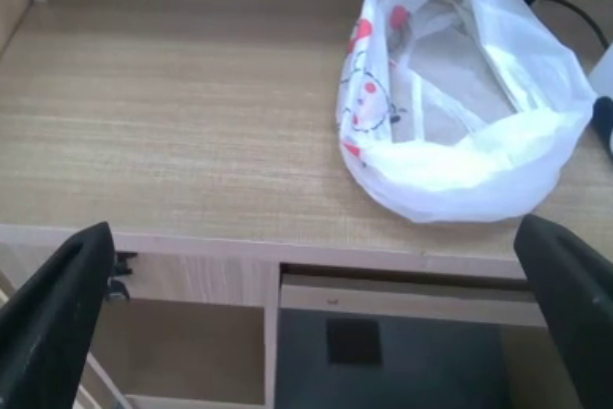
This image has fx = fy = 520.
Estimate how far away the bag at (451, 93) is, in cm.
49.3
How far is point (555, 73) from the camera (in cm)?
50.2
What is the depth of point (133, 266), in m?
0.49
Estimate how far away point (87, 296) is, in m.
0.11
